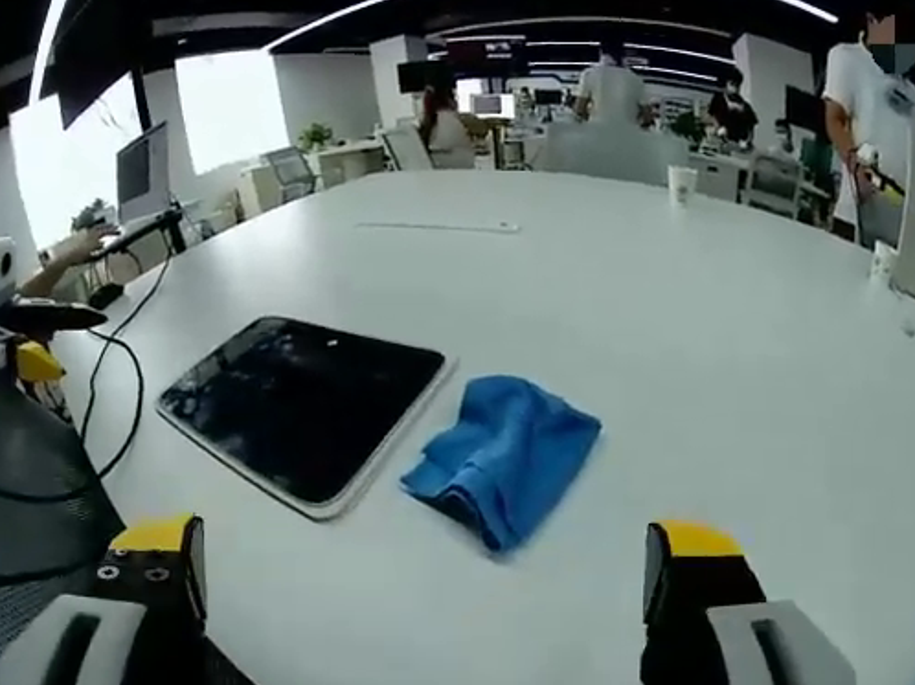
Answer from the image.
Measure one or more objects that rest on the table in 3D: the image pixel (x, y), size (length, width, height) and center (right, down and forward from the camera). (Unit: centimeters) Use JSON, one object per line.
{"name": "blue cloth", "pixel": [513, 450], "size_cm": [9.7, 7.9, 2.5], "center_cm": [2.7, 6.1, 21.0]}

